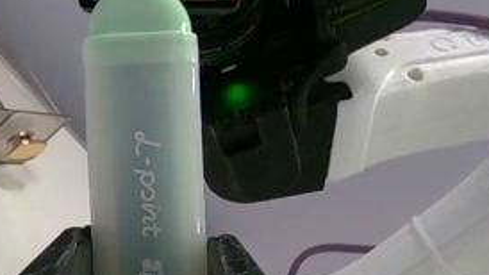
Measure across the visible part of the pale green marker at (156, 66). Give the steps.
Real span ~ 2.3 cm
Edges: (86, 76), (197, 61)
Span in the image = sqrt((197 - 86)**2 + (76 - 61)**2) = 112 px
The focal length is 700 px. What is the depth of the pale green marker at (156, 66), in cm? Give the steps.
Depth = focal length * real span / span in the image = 700 * 2.3 / 112 = 14.4 cm
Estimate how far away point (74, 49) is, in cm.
79.1
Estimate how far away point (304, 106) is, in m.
0.32
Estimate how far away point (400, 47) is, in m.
0.35
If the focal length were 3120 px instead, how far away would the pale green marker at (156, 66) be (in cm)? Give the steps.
Depth = focal length * real span / span in the image = 3120 * 2.3 / 112 = 64.1 cm
